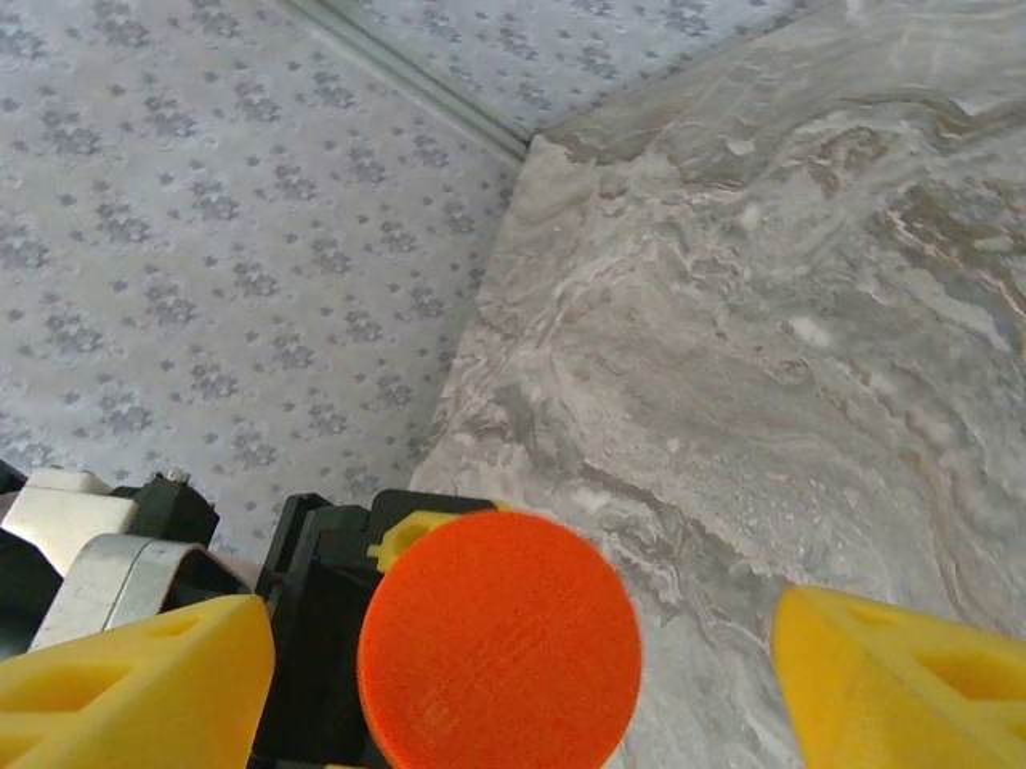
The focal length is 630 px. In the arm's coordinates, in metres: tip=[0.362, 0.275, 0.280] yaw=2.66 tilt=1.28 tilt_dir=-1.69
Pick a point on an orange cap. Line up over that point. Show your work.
Orange cap: at (500, 652)
Spot straight below the gripper: (605, 642)
Error right in the picture: about -0.012 m
Error up in the picture: about -0.001 m
Picture right, in the arm's axes = (cos(yaw), sin(yaw)) = (cos(2.66), sin(2.66)) = (-0.886, 0.463)
Picture up, in the arm's axes = (-sin(yaw), cos(yaw)) = (-0.463, -0.886)
Move = error right * picture right + error up * picture up = -0.012 * (-0.886, 0.463) + (-0.001) * (-0.463, -0.886) = (0.011, -0.005) m
Target = tip + move = (0.362, 0.275) + (0.011, -0.005) = (0.373, 0.270) m
Length of the move = sqrt(0.011^2 + (-0.005)^2) = 0.012 m
Lined up before moving (within 0.02 m)? 0.012 < 0.02, so yes
